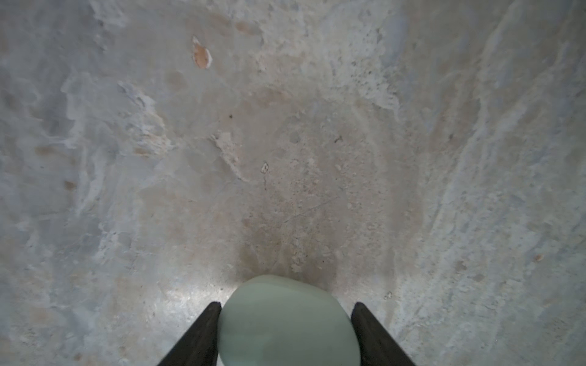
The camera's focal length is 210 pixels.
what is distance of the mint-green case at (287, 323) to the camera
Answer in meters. Somewhere near 0.08 m.
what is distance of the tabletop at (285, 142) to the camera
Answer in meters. Somewhere near 0.10 m.
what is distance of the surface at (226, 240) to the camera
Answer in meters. Somewhere near 0.11 m.
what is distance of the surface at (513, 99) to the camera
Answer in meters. Somewhere near 0.10 m.
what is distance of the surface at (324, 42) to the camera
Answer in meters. Somewhere near 0.09 m.
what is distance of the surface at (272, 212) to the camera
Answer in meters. Somewhere near 0.11 m.
